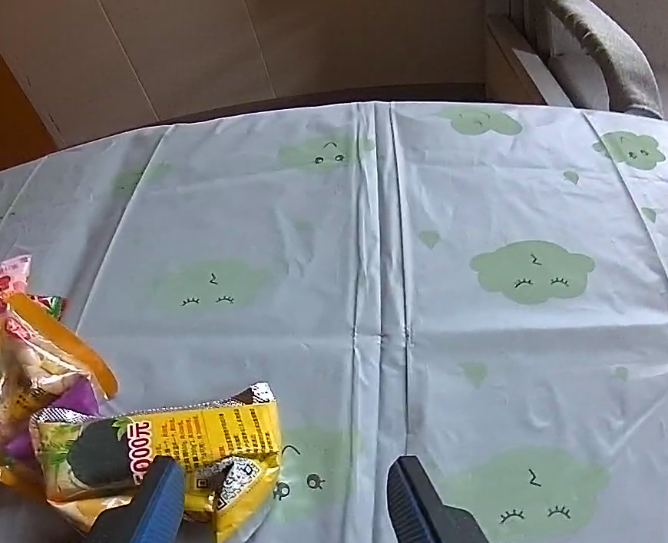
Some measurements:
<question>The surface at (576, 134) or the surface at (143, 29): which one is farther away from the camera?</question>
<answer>The surface at (143, 29).</answer>
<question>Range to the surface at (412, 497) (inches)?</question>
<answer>4.0 inches.</answer>
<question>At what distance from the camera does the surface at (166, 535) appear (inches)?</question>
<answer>3.3 inches.</answer>
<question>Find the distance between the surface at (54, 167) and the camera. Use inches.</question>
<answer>16.1 inches.</answer>
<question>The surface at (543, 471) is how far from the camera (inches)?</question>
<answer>6.9 inches.</answer>
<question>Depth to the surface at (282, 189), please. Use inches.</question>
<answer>12.3 inches.</answer>
